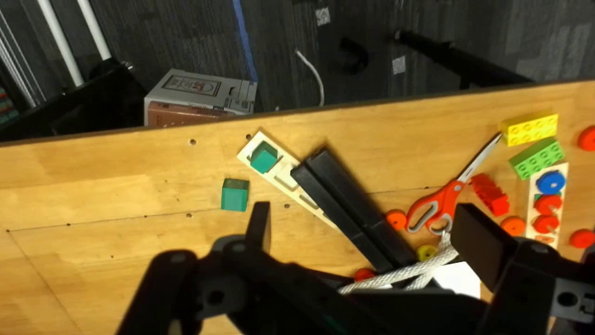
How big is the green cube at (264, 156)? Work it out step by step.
Actual span ≈ 3.9 cm
Edges: (255, 169), (272, 146)
Apparent span = √((272 - 255)² + (169 - 146)²) = 29 px
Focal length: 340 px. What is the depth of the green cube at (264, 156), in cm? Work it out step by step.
Depth = focal length × actual span / apparent span = 340 × 3.9 / 29 = 45.7 cm
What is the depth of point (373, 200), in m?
0.548
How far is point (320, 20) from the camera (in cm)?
127.9
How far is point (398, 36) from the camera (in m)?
1.312
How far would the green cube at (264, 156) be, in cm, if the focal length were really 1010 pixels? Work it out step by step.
Depth = focal length × actual span / apparent span = 1010 × 3.9 / 29 = 135.8 cm
